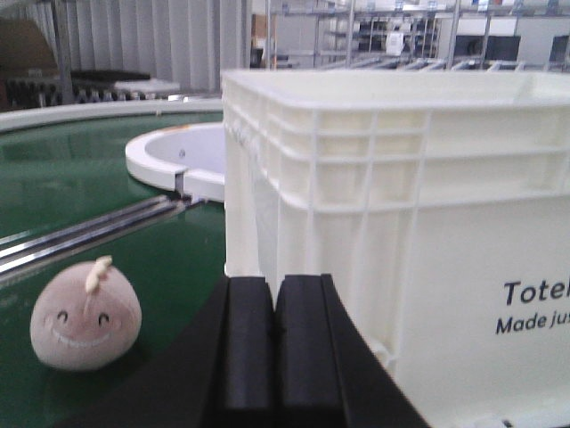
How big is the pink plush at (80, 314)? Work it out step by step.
Actual size ≈ 7.9 cm
Endpoints: (60, 273), (105, 363)
Size in pixels = sqrt((105 - 60)^2 + (363 - 273)^2) = 101 px
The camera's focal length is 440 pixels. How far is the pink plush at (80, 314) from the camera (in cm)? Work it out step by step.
Distance from the camera = focal length * actual size / size in pixels = 440 * 7.9 / 101 = 34.4 cm
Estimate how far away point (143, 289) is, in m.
0.474
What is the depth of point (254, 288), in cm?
10.8
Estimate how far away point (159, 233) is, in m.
0.618
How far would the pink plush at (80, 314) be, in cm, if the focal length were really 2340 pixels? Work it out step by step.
Distance from the camera = focal length * actual size / size in pixels = 2340 * 7.9 / 101 = 183.0 cm
